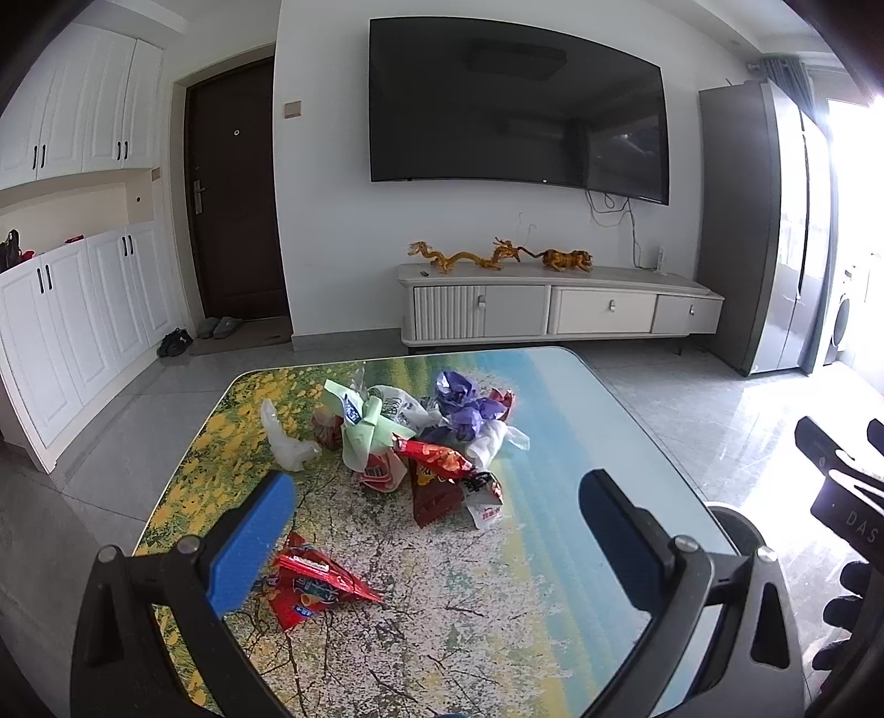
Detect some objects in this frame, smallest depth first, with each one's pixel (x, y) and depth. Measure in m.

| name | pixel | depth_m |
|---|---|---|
| red snack wrapper | [307, 582] | 0.195 |
| red snack wrapper | [446, 462] | 0.278 |
| white plastic bag | [290, 454] | 0.318 |
| white plastic bag | [489, 439] | 0.335 |
| purple plastic wrapper | [457, 400] | 0.390 |
| white TV stand | [524, 302] | 1.390 |
| golden dragon figurine | [445, 264] | 1.406 |
| white cabinet | [574, 311] | 1.430 |
| white cabinet | [674, 315] | 1.469 |
| dark brown door | [229, 177] | 1.734 |

